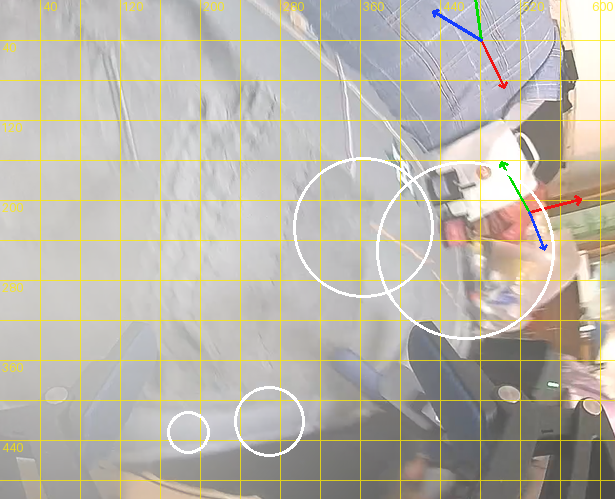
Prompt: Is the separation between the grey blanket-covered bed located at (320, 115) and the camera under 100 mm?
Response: no

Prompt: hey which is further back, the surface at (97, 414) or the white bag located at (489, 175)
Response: the white bag located at (489, 175)

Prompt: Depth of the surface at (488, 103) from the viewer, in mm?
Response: about 612 mm

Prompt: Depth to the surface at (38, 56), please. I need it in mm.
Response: about 98 mm

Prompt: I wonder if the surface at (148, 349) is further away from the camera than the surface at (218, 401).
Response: no

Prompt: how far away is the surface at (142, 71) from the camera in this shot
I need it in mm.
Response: about 146 mm

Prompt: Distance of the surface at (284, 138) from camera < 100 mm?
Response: no

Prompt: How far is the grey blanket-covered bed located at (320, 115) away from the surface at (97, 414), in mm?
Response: about 303 mm

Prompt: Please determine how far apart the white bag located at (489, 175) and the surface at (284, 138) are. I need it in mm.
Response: about 555 mm

